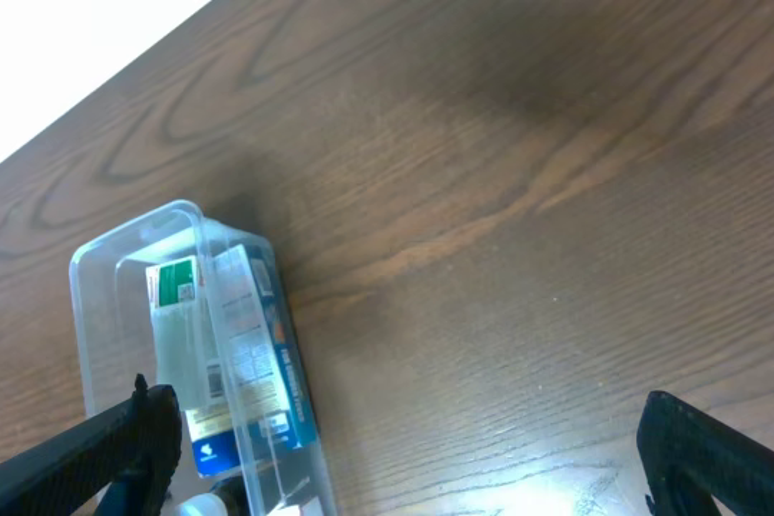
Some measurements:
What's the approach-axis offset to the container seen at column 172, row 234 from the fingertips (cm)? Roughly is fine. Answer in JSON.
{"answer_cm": 28}
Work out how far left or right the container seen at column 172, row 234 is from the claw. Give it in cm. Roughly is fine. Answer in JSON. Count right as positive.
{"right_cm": -19}
